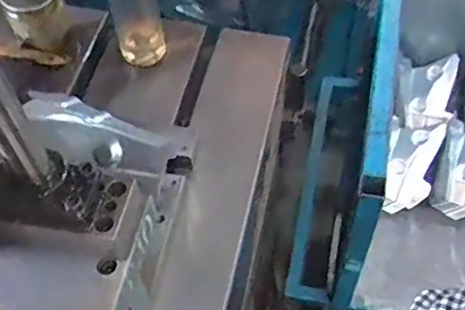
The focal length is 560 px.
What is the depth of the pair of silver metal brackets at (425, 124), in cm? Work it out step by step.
Edges: (428, 64), (409, 209)
Actual size ≈ 34.9 cm
Size in pixels = √((428 − 409)² + (209 − 64)²) = 146 px
Depth = focal length × actual size ÷ size in pixels = 560 × 34.9 ÷ 146 = 133.9 cm
